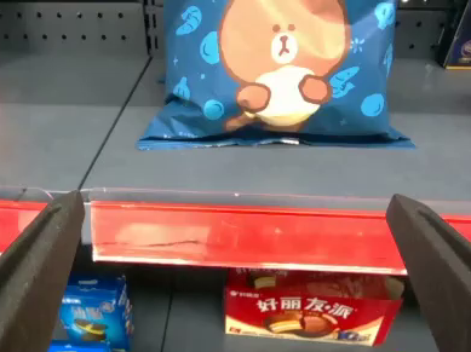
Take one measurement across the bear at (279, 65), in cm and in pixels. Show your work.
Real size ≈ 8.5 cm
Endpoints: (224, 65), (339, 65)
Apparent size = 339 - 224 = 115 px
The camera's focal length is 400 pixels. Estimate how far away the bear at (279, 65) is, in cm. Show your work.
Depth = focal length * real size / apparent size = 400 * 8.5 / 115 = 29.6 cm
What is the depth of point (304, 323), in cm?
66.8
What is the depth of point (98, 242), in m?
0.28
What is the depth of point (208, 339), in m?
0.68
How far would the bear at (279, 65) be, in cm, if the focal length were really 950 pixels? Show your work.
Depth = focal length * real size / apparent size = 950 * 8.5 / 115 = 70.2 cm
